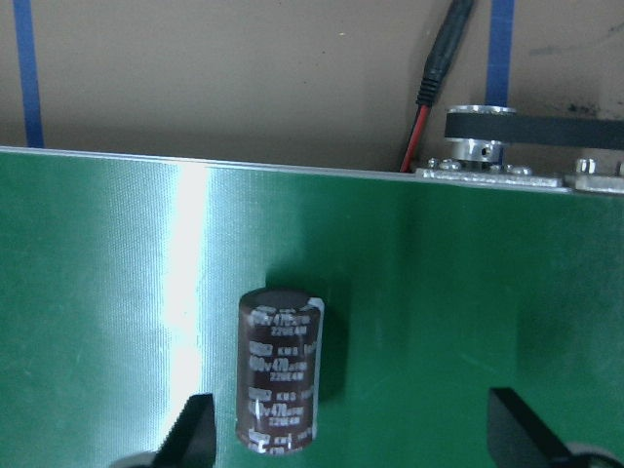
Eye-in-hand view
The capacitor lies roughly 2.8 cm from the fingertips.
